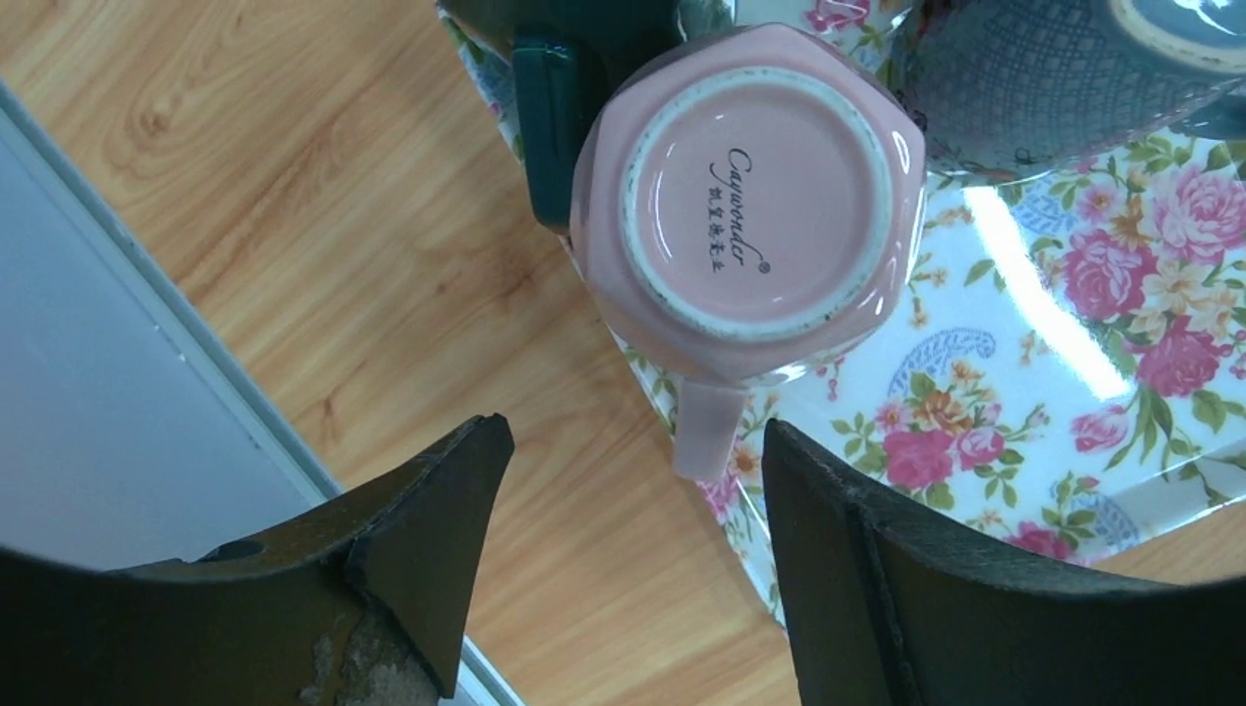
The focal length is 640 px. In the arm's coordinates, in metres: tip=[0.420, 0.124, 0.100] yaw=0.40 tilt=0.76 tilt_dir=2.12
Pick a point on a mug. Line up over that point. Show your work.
Mug: pixel (750, 184)
Going straight down, the gripper lands at: (660, 375)
Gap right in the image ≈ 0.025 m
Gap up in the image ≈ 0.054 m
Image right, in the arm's axes = (cos(yaw), sin(yaw)) = (cos(0.40), sin(0.40)) = (0.921, 0.389)
Image up, in the arm's axes = (-sin(yaw), cos(yaw)) = (-0.389, 0.921)
Move = gap right × image right + gap up × image up = 0.025 × (0.921, 0.389) + 0.054 × (-0.389, 0.921) = (0.002, 0.059) m
Target = tip + move = (0.420, 0.124) + (0.002, 0.059) = (0.422, 0.183) m
Distance to move = √(0.002² + 0.059²) = 0.059 m
Lined up already (within 0.02 m)? 0.059 ≥ 0.02, so no
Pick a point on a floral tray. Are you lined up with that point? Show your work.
Floral tray: pixel (1036, 405)
Going straight down, the gripper lands at: (660, 375)
Gap right in the image ≈ 0.133 m
Gap up in the image ≈ -0.007 m
Image right, in the arm's axes = (cos(yaw), sin(yaw)) = (cos(0.40), sin(0.40)) = (0.921, 0.389)
Image up, in the arm's axes = (-sin(yaw), cos(yaw)) = (-0.389, 0.921)
Move = gap right × image right + gap up × image up = 0.133 × (0.921, 0.389) + (-0.007) × (-0.389, 0.921) = (0.125, 0.045) m
Target = tip + move = (0.420, 0.124) + (0.125, 0.045) = (0.545, 0.169) m
Distance to move = √(0.125² + 0.045²) = 0.133 m
Lined up (within 0.02 m)? 0.133 ≥ 0.02, so no
